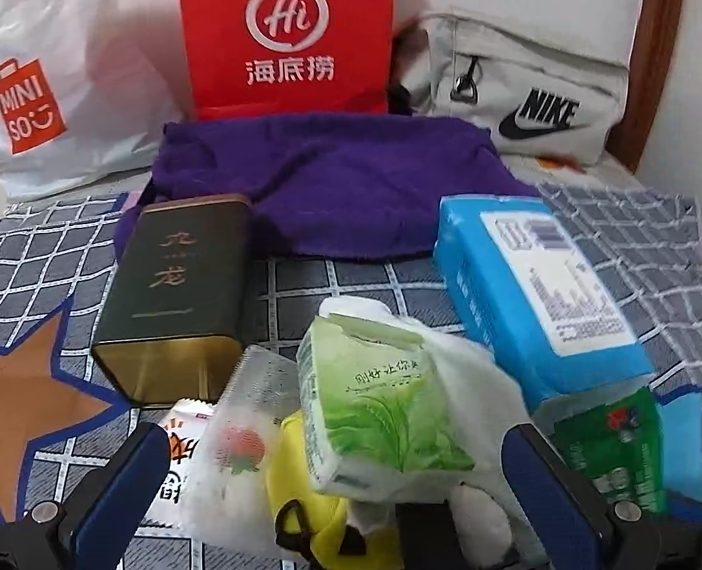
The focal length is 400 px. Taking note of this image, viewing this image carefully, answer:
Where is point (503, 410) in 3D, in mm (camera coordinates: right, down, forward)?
(65, 52, 154)

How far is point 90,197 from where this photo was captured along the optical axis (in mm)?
354

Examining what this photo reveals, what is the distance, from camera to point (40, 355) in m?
0.216

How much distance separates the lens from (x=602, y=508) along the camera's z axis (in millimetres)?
63

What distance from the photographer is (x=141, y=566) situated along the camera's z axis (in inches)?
5.26

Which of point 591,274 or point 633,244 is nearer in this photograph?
point 591,274

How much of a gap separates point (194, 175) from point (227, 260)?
191 millimetres

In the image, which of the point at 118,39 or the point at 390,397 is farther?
the point at 118,39

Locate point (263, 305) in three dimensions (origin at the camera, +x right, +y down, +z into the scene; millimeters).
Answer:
(-58, 13, 260)

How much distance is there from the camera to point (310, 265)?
290 millimetres

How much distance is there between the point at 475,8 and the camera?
45.8 centimetres

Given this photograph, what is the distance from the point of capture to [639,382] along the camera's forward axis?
17.3 centimetres

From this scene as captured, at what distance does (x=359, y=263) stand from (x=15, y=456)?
0.905 ft

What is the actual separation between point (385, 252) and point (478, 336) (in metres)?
0.094

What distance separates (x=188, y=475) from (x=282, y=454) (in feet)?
0.138

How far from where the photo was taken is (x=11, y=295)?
256 mm

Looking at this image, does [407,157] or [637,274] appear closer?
[637,274]

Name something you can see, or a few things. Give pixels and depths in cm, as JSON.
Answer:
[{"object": "green tissue pack", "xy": [376, 414], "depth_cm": 12.5}]
